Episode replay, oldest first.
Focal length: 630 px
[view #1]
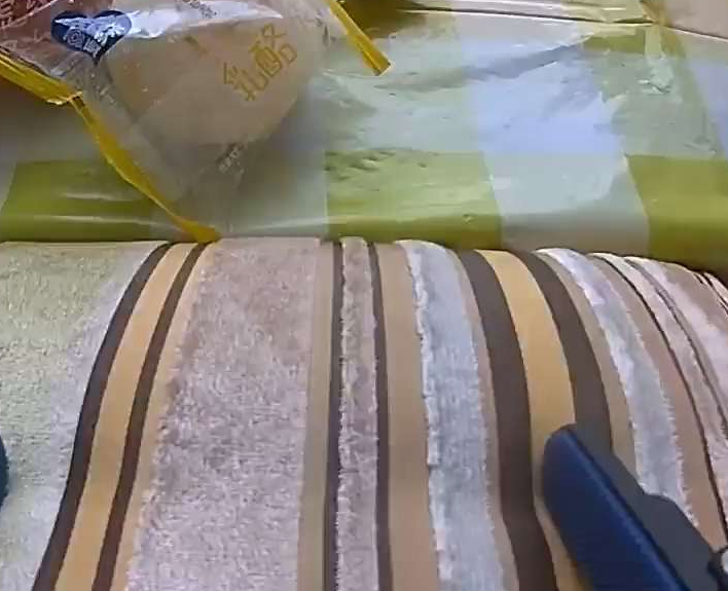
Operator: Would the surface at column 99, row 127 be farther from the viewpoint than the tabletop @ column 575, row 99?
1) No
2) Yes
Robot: 1)
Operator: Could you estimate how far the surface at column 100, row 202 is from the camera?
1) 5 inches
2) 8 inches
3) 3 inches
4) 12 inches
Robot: 2)
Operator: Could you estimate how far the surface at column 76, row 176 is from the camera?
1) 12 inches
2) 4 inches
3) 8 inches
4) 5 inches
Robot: 3)
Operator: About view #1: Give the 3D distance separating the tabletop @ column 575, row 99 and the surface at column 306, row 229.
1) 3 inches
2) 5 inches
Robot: 2)
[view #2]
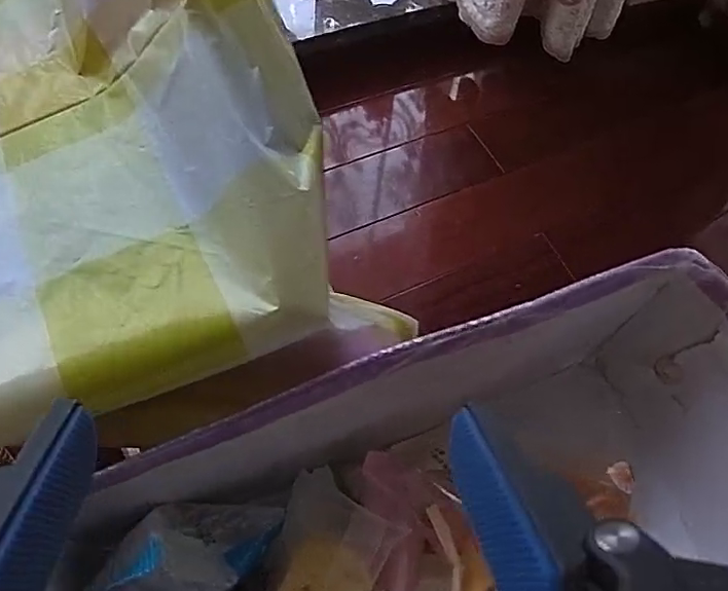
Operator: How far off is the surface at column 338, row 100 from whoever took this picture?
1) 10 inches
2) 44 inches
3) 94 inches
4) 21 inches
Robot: 2)
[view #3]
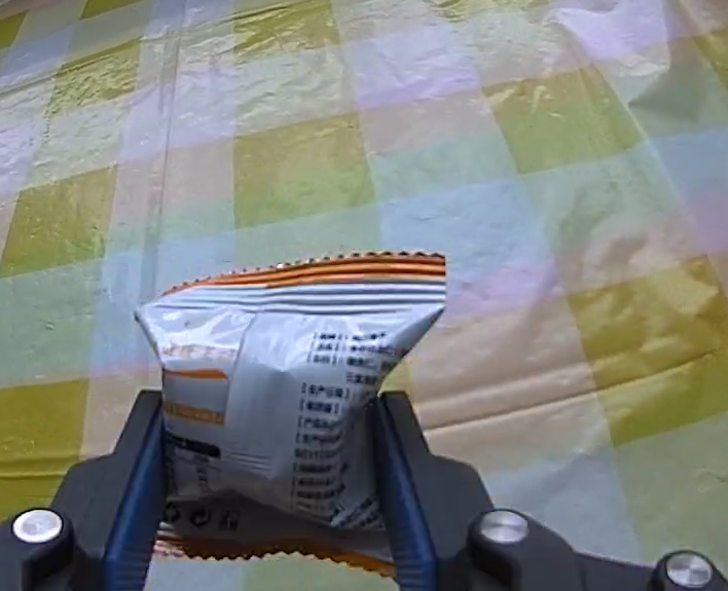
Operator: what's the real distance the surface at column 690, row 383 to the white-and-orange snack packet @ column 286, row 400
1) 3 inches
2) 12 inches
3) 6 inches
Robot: 3)
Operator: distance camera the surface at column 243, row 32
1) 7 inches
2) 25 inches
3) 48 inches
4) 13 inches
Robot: 4)
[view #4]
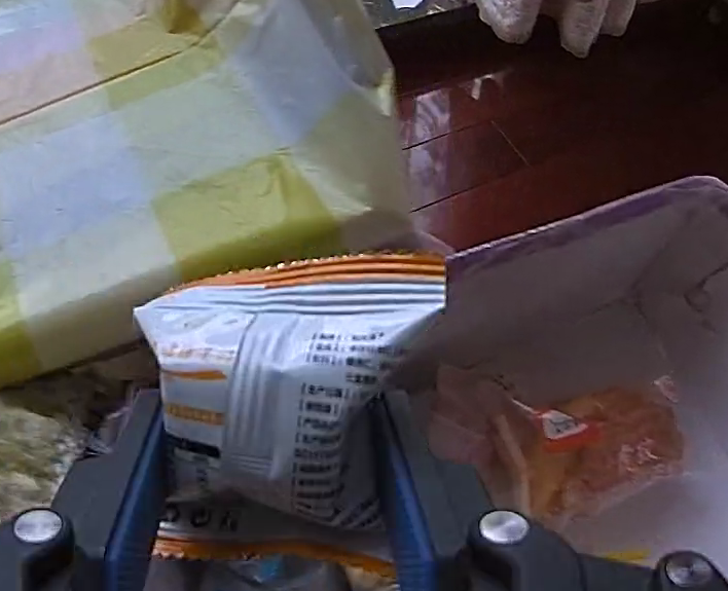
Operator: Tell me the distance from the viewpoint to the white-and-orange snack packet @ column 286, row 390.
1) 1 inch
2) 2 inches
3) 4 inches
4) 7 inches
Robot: 3)
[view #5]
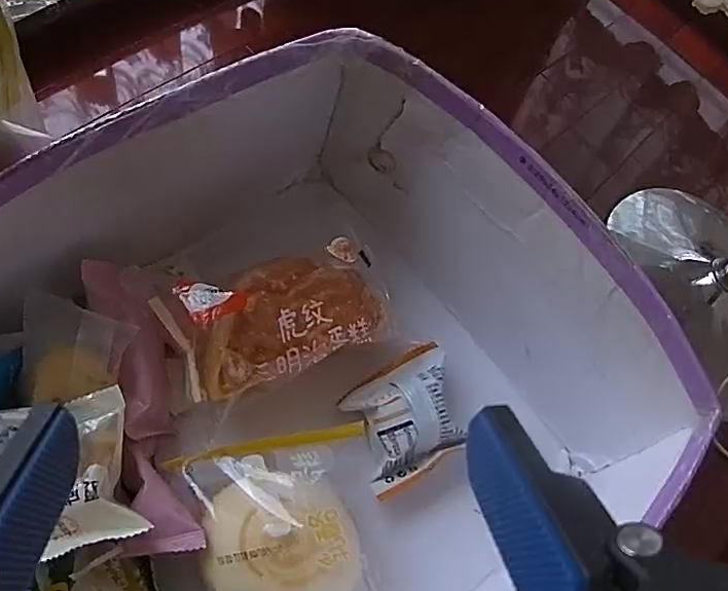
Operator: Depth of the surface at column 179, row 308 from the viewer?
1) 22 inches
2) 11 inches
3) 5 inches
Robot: 2)
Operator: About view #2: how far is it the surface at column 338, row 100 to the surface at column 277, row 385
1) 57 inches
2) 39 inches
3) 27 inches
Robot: 2)
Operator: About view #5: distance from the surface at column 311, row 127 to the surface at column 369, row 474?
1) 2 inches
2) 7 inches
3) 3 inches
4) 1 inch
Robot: 2)
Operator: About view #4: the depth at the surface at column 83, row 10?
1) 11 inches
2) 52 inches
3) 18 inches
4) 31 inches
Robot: 1)
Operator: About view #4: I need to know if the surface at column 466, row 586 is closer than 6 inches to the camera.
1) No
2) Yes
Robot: 2)
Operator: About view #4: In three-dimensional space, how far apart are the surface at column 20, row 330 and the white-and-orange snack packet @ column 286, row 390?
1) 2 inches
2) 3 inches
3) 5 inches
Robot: 3)
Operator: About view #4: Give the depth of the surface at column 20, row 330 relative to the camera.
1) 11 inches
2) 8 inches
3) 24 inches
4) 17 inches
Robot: 2)
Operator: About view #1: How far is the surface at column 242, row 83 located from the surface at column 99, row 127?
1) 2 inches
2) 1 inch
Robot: 1)
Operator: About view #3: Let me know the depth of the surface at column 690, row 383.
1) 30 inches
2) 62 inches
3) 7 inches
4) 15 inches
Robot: 3)
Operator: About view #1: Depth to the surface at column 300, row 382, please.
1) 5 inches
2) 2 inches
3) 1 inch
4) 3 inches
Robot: 1)
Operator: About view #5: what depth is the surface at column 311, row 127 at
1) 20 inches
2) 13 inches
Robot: 2)
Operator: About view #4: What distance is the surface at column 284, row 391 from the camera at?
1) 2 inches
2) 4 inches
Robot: 2)
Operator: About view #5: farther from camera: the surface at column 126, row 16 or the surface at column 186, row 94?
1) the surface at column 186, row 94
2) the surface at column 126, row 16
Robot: 2)
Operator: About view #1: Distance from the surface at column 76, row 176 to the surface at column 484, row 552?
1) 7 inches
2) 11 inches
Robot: 1)
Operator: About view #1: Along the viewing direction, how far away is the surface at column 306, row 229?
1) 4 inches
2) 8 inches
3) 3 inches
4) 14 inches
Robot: 2)
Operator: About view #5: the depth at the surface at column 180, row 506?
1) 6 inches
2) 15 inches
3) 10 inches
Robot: 3)
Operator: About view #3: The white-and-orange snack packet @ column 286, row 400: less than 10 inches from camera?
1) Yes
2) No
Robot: 1)
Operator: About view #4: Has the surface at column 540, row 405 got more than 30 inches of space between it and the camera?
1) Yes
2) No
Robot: 2)
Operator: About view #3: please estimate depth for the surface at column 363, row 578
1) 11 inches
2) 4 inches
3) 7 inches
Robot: 3)
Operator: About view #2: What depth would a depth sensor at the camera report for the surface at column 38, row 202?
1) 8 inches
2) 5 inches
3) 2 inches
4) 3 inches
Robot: 1)
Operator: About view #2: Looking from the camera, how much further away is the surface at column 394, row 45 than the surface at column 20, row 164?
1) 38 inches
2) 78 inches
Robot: 1)
